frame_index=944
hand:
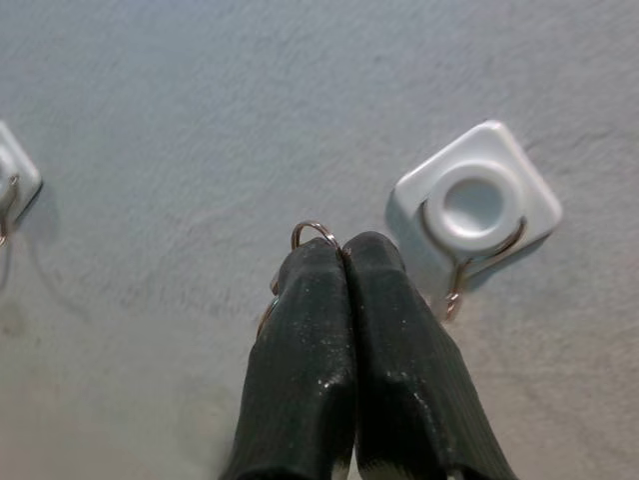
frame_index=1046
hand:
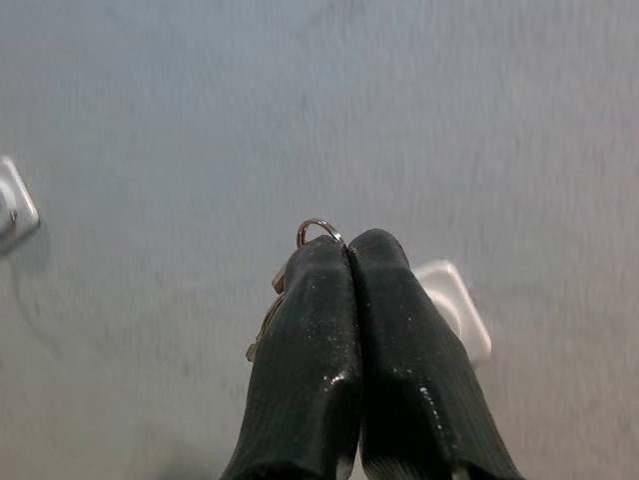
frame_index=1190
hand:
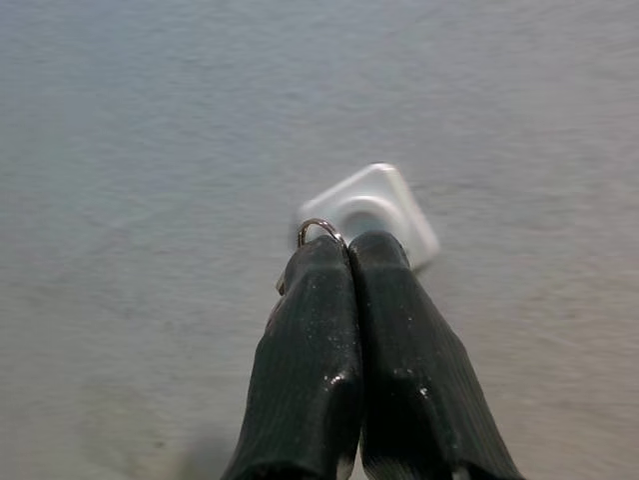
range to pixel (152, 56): 16 centimeters
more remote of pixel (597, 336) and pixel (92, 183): pixel (92, 183)
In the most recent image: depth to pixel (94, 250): 19 centimeters
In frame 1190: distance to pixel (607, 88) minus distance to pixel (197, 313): -6 centimeters
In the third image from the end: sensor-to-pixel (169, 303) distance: 20 centimeters
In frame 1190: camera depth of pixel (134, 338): 19 centimeters
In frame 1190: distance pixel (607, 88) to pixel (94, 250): 21 centimeters
